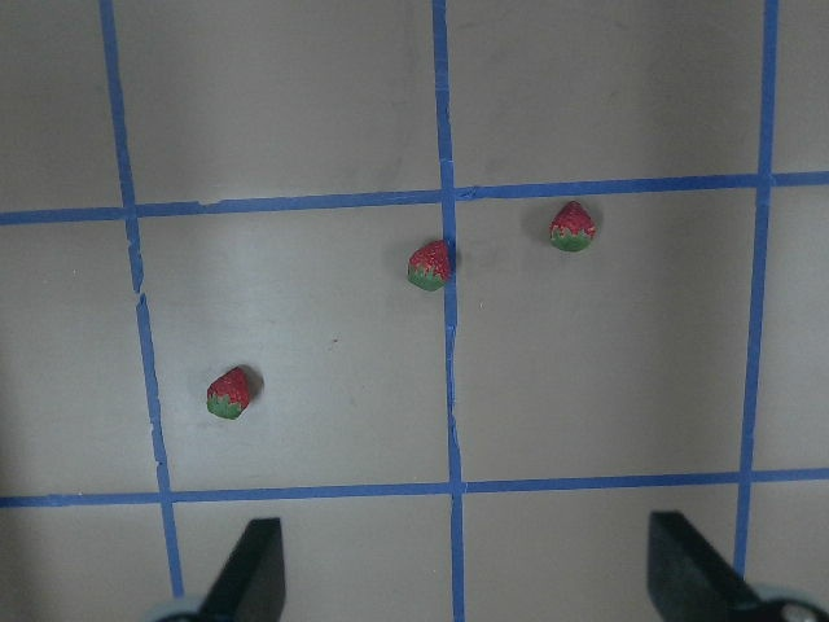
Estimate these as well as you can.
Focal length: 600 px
<question>How far to the left or right of where the gripper is pointing is the strawberry at (571,227)?</question>
<answer>The arm's lateral step to align the jaws with the strawberry at (571,227) is 95 mm to the right.</answer>
<question>Find the gripper-frame vertical offset from the pointing axis to the strawberry at (571,227).</question>
<answer>From the hand camera's perspective, the strawberry at (571,227) is offset from the gripper centerline by 90 mm up.</answer>
<question>What's the depth of the strawberry at (571,227) in this frame?</question>
<answer>The strawberry at (571,227) appears at a camera distance of 428 mm.</answer>
